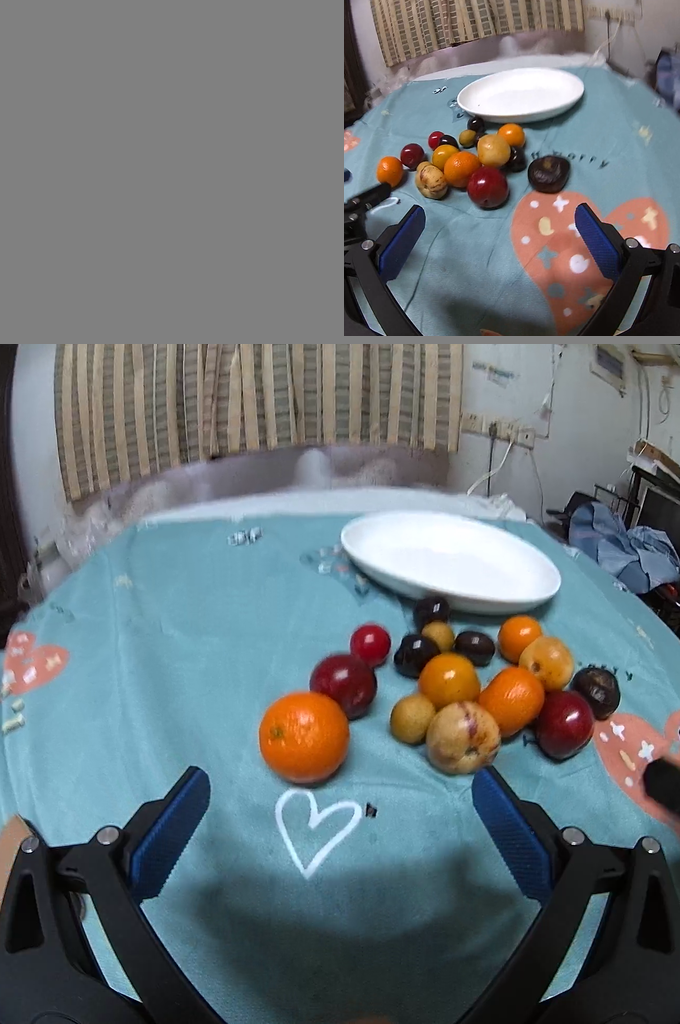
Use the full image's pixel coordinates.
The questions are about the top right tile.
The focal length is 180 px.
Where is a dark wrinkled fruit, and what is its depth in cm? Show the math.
Pixel: (548, 174)
Edge pixels: (527, 172), (569, 175)
Size in the image = sqrt((569 - 527)**2 + (175 - 172)**2) = 42 px
Real size ~ 4.4 cm
Depth = focal length * real size / size in the image = 180 * 4.4 / 42 = 18.9 cm
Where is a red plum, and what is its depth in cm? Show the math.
Pixel: (487, 187)
Edge pixels: (475, 170), (500, 206)
Size in the image = sqrt((500 - 475)**2 + (206 - 170)**2) = 44 px
Real size ~ 4.3 cm
Depth = focal length * real size / size in the image = 180 * 4.3 / 44 = 17.6 cm
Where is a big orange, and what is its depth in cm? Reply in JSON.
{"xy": [389, 170], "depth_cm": 21.4}
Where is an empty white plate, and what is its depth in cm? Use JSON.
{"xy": [521, 95], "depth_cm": 37.5}
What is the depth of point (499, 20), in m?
0.900
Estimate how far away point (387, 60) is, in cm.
108.6
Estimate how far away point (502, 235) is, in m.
0.153
